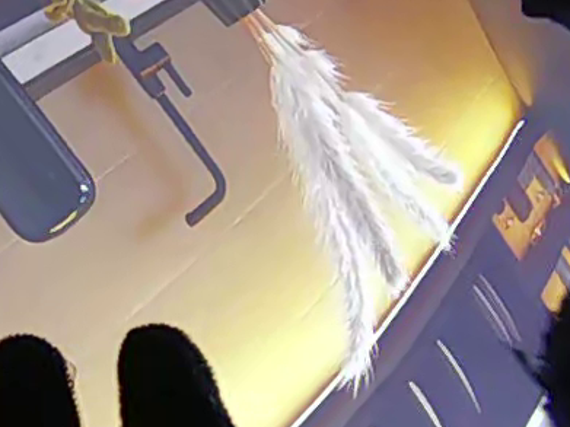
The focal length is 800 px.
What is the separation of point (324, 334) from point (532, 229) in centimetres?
41.4

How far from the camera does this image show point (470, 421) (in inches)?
33.20

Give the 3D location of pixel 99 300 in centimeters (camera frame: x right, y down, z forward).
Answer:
(-13.9, 6.6, 58.4)

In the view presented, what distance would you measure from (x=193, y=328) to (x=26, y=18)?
0.930 ft

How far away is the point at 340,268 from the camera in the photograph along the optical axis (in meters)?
0.775

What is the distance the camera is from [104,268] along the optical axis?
0.594 m

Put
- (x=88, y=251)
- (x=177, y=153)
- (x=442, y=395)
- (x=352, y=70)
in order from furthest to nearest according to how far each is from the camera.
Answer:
(x=352, y=70) > (x=442, y=395) > (x=177, y=153) > (x=88, y=251)

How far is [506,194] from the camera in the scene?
103.4 cm

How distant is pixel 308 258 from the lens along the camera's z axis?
751mm

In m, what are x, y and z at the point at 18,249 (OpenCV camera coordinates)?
(-0.191, 0.026, 0.549)

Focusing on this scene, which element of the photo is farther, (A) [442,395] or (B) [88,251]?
(A) [442,395]

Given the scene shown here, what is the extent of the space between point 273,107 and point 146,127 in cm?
15.7

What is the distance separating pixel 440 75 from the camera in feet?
3.371

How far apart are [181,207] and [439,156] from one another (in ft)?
1.254

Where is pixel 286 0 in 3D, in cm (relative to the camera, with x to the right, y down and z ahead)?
(-0.5, -21.8, 86.3)

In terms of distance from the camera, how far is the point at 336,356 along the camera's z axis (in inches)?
29.09

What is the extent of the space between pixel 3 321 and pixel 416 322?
0.437m

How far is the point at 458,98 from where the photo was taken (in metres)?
1.036

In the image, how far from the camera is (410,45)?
100.2 cm

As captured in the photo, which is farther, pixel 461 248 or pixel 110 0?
pixel 461 248

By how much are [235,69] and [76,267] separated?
0.908ft

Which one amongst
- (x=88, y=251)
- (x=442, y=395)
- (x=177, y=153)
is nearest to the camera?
(x=88, y=251)

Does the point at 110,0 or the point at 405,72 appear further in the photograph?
the point at 405,72
